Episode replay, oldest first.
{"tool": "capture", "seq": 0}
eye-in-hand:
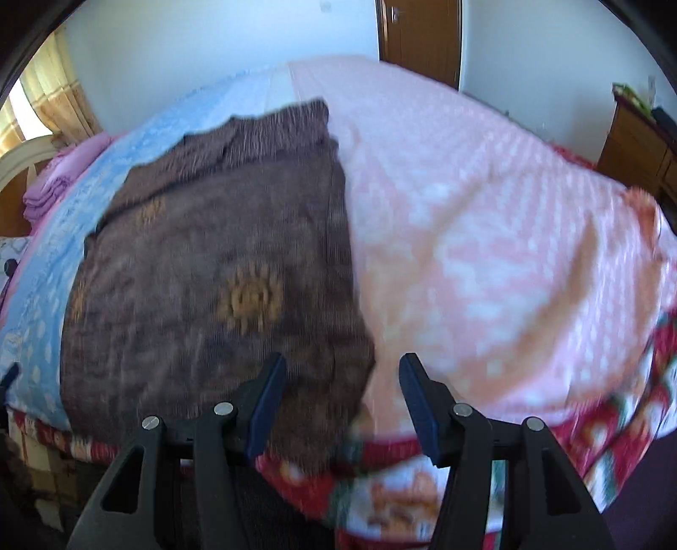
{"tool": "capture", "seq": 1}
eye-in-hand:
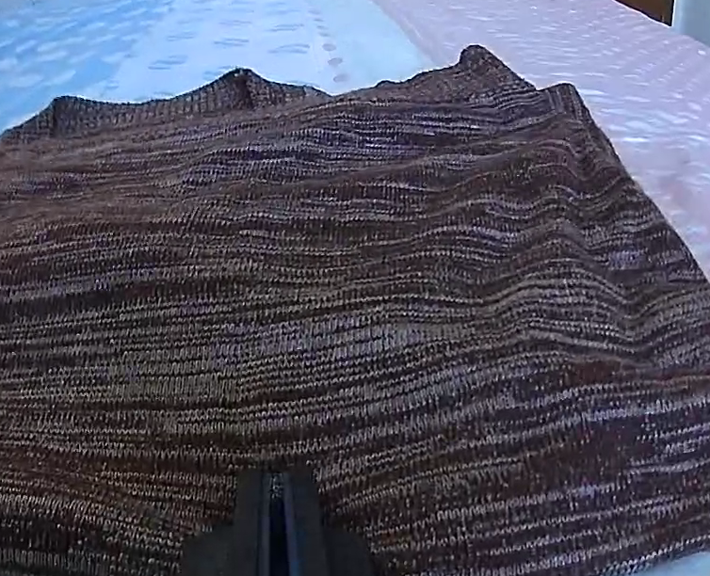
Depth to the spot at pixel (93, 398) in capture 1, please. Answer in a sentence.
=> It's 126 millimetres away.
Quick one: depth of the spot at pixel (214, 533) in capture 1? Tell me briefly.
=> About 88 millimetres.
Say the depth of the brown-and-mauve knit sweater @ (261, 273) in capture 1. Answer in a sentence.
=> I'd estimate 159 millimetres.
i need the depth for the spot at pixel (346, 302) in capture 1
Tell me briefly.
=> About 149 millimetres.
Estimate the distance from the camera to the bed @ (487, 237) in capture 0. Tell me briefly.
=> Somewhere near 173 millimetres.
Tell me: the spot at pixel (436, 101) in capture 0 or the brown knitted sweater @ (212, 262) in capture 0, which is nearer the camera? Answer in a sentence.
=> Pretty sure it's the brown knitted sweater @ (212, 262) in capture 0.
